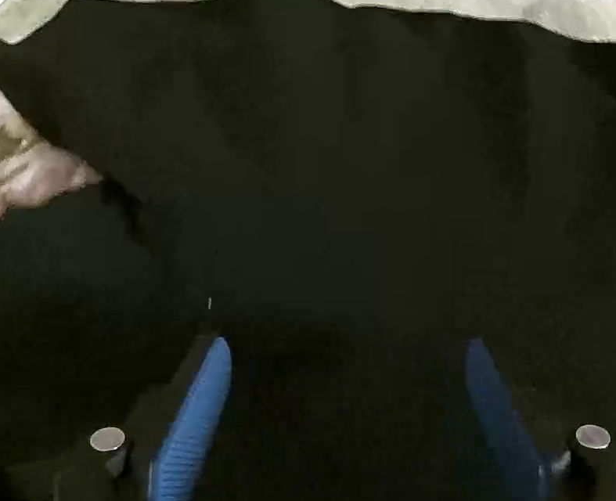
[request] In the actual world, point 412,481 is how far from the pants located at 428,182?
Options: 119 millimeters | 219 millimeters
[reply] 119 millimeters
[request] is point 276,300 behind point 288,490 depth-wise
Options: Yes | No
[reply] Yes
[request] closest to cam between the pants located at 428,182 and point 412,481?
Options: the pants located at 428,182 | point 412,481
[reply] point 412,481
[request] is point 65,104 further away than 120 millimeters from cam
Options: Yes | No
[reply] Yes
